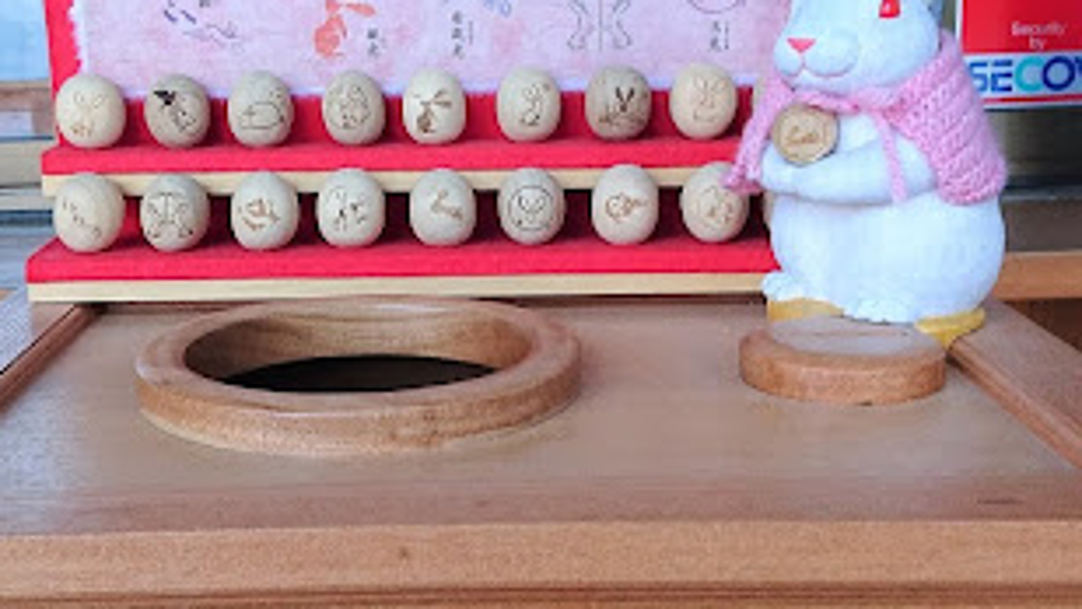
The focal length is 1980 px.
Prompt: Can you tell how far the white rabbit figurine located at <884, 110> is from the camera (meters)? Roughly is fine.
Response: 0.78 meters

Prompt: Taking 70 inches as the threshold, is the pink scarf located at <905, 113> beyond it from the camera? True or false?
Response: False

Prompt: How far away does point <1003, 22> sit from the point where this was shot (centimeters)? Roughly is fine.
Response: 117 centimeters

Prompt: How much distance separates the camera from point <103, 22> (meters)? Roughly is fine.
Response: 0.94 meters

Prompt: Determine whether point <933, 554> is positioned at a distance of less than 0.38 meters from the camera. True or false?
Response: False

